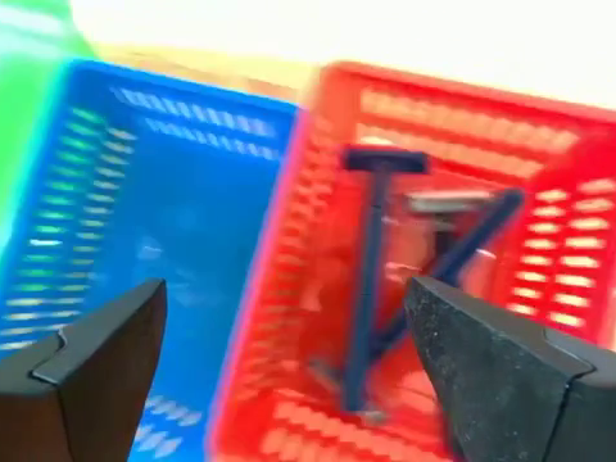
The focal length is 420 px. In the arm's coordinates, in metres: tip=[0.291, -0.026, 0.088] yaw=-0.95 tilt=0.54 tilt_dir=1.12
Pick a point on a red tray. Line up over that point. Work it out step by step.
Red tray: at (566, 168)
Going straight down, the gripper lands at: (332, 291)
Gap right in the image ≈ 0.095 m
Gap up in the image ≈ 0.050 m
Image right, in the arm's axes = (cos(yaw), sin(yaw)) = (cos(-0.95), sin(-0.95)) = (0.582, -0.813)
Image up, in the arm's axes = (-sin(yaw), cos(yaw)) = (0.813, 0.582)
Move = gap right × image right + gap up × image up = 0.095 × (0.582, -0.813) + 0.050 × (0.813, 0.582) = (0.096, -0.048) m
New position = tip + move = (0.291, -0.026) + (0.096, -0.048) = (0.387, -0.074) m
Length of the move = √(0.096² + (-0.048)²) = 0.107 m
Lined up to begin with (within 0.02 m)? 0.107 ≥ 0.02, so no
